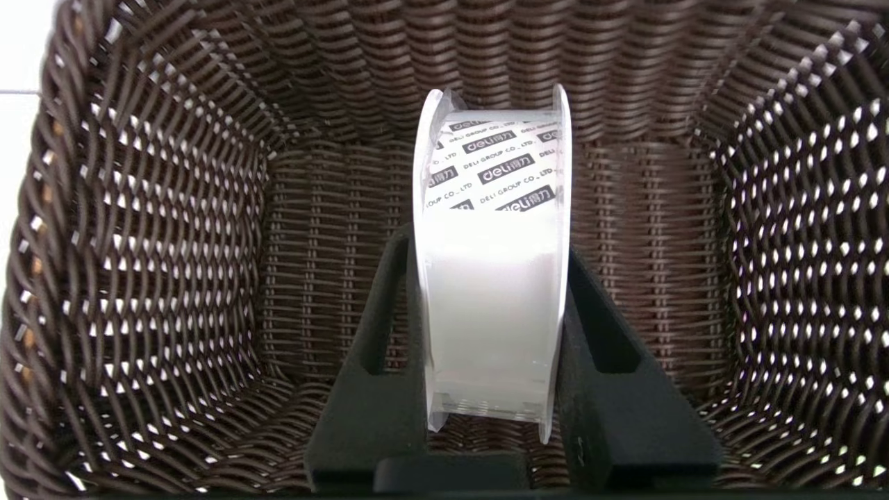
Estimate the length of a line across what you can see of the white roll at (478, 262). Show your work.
Physical span ≈ 4.3 cm
Edge pixels: (417, 261), (567, 264)
Span in pixels = sqrt((567 - 417)^2 + (264 - 261)^2) = 150 px
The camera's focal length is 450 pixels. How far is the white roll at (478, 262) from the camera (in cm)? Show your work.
Distance = focal length * physical span / span in pixels = 450 * 4.3 / 150 = 12.9 cm
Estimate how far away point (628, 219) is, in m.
0.223
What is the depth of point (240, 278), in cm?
22.1
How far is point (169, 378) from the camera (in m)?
0.179
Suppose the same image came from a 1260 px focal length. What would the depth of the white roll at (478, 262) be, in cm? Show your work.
Distance = focal length * physical span / span in pixels = 1260 * 4.3 / 150 = 36.1 cm
